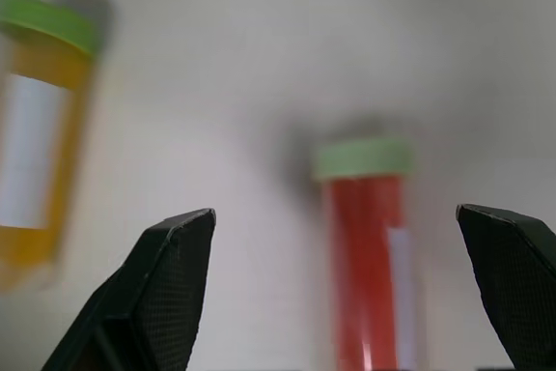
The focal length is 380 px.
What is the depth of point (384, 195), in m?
0.125
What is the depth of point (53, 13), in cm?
13.6
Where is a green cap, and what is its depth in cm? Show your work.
Position in the image: (374, 156)
Edge pixels: (315, 161), (410, 155)
Size in the image = √((410 - 315)² + (161 - 155)²) = 95 px
Real size ≈ 3.2 cm
Depth = focal length × real size / size in the image = 380 × 3.2 / 95 = 12.8 cm
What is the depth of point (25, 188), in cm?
14.1
